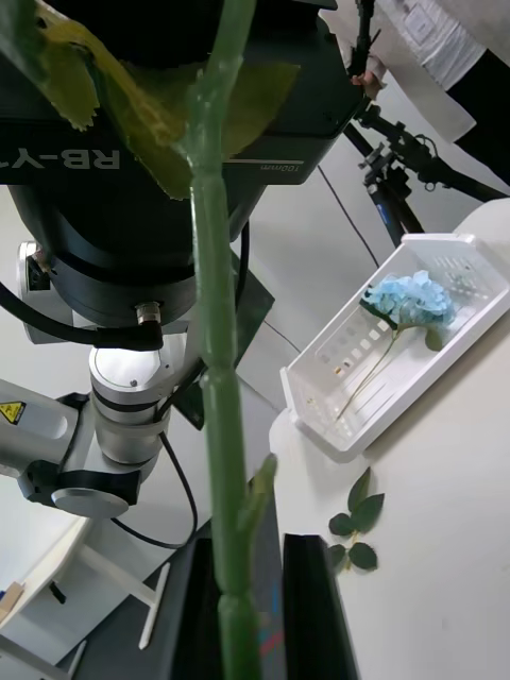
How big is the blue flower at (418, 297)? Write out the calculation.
Real size ≈ 13.9 cm
Endpoints: (365, 300), (449, 296)
Size in pixels = sqrt((449 - 365)^2 + (300 - 296)^2) = 84 px
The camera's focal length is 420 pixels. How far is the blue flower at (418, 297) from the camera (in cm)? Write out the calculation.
Distance = focal length * real size / size in pixels = 420 * 13.9 / 84 = 69.5 cm
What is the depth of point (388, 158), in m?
1.085
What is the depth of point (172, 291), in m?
0.179
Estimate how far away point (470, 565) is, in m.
0.380
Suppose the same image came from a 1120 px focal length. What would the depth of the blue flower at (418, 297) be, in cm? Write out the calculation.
Distance = focal length * real size / size in pixels = 1120 * 13.9 / 84 = 185.3 cm
